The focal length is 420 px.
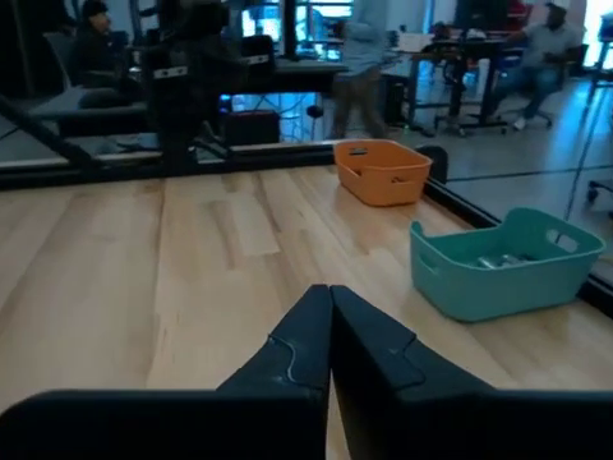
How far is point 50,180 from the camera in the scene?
0.65 m

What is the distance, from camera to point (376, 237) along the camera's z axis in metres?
0.51

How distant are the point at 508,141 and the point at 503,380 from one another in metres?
4.71

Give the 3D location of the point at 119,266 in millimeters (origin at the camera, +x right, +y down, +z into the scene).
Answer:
(-200, 39, 432)

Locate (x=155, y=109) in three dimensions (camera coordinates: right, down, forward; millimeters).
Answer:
(-242, -192, 649)

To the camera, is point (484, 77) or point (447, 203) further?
point (484, 77)

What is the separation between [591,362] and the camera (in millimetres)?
317

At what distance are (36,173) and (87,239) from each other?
10.50 inches

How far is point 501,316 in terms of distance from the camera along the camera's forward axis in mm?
358

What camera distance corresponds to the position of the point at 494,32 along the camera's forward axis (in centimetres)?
443.6

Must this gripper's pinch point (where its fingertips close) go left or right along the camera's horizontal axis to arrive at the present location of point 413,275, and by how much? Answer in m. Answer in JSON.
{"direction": "right", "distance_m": 0.097}

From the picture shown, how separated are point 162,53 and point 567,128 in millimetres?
5392

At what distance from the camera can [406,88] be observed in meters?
4.97

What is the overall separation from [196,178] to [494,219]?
46.1cm

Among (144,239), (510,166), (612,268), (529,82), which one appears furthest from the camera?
(529,82)

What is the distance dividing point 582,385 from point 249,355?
0.24 metres

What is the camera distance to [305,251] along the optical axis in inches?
18.44

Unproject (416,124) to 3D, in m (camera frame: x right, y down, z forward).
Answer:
(1.297, -1.245, 4.984)

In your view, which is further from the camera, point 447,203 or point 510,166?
point 510,166

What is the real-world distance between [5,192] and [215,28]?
1.386ft

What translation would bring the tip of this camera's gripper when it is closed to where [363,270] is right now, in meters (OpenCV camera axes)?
(0.053, 0.022, 0.323)

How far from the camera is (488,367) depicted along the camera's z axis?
31.0 cm

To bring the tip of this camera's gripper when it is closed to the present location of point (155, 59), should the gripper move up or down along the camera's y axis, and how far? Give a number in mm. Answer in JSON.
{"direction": "up", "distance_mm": 228}

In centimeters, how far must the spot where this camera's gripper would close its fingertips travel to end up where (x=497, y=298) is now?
27.5

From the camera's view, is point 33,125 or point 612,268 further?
point 612,268

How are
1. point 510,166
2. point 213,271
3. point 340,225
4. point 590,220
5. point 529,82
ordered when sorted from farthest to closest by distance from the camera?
1. point 529,82
2. point 510,166
3. point 590,220
4. point 340,225
5. point 213,271

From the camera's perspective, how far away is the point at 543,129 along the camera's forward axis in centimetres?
493.1
